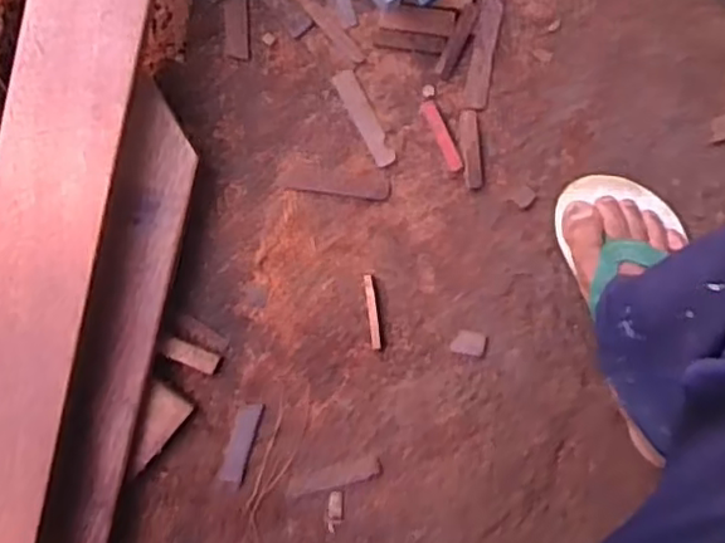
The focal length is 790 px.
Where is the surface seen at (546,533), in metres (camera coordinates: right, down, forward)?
(0.161, 0.229, 0.682)

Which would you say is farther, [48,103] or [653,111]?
[653,111]

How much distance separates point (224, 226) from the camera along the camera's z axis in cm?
68.5

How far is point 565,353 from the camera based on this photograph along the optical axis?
68.4cm

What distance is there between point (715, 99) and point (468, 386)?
0.324m

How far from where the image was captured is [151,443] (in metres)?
0.679

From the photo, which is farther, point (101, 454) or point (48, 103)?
point (101, 454)

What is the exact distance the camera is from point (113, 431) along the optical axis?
653 millimetres

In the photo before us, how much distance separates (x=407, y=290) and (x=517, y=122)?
0.579ft

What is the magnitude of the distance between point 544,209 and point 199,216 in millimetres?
300

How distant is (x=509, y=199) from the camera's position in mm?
684

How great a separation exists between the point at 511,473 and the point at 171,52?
18.33 inches

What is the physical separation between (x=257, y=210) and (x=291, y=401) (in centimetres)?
17.1

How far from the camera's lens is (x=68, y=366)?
1.977 feet

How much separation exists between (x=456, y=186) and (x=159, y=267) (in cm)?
26.2

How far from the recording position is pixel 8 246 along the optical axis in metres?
0.595

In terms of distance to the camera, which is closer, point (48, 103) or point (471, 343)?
point (48, 103)

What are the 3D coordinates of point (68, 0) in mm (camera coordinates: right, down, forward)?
(-218, -201, 590)

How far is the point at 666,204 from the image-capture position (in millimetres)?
674

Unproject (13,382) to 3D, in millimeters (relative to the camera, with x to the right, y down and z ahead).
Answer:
(-263, 84, 599)

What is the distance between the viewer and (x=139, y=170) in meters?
0.642
